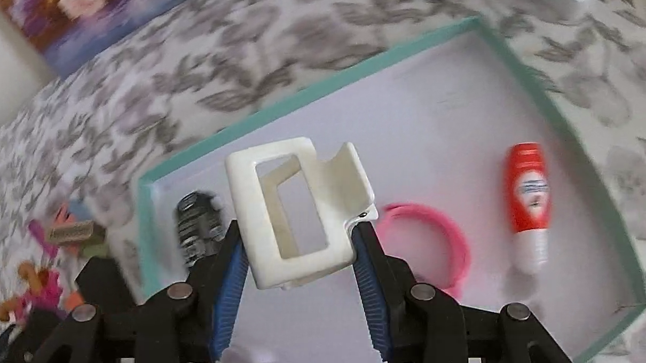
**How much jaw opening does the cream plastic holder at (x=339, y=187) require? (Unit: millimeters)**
46 mm

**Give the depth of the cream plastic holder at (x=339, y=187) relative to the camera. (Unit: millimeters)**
113 mm

